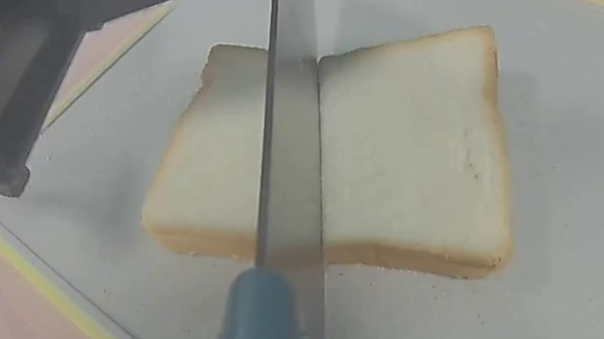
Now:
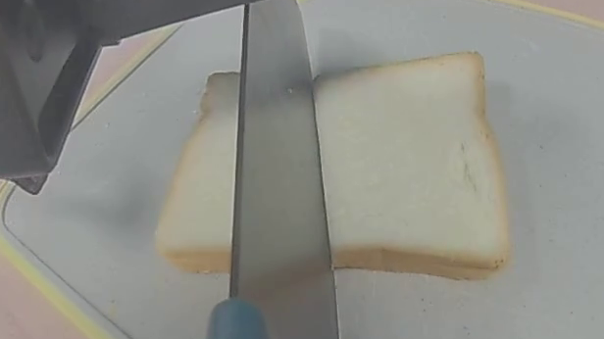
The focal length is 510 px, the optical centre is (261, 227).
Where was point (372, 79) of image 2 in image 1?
[376, 61]
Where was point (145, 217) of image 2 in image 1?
[130, 206]
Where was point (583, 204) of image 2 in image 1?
[596, 185]
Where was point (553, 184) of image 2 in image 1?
[564, 164]
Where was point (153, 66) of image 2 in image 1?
[145, 47]
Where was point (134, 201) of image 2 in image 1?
[127, 181]
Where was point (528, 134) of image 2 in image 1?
[538, 113]
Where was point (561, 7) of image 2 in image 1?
out of view
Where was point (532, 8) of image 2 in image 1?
out of view
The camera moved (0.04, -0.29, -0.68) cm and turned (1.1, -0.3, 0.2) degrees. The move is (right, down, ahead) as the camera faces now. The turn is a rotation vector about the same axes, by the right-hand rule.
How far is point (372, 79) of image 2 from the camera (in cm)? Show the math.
Match in image 1: (376, 61)
Lens distortion: too large to triangulate
Estimated depth ≈ 16.7 cm
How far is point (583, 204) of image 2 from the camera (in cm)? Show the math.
Match in image 1: (596, 185)
Lens distortion: too large to triangulate
Estimated depth ≈ 13.0 cm
